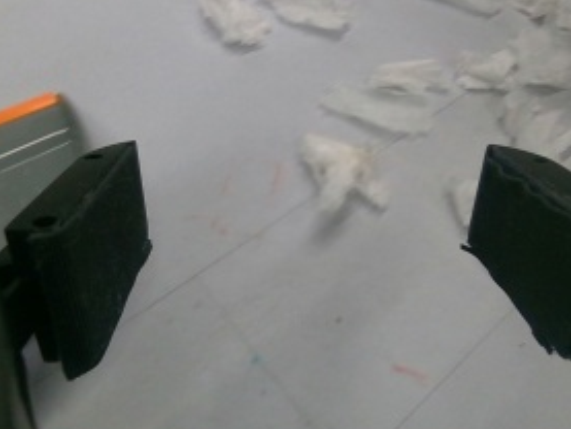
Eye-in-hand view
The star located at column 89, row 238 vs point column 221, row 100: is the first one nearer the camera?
Not in this picture
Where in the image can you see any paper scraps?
column 341, row 170
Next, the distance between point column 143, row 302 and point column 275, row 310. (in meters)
0.053 m
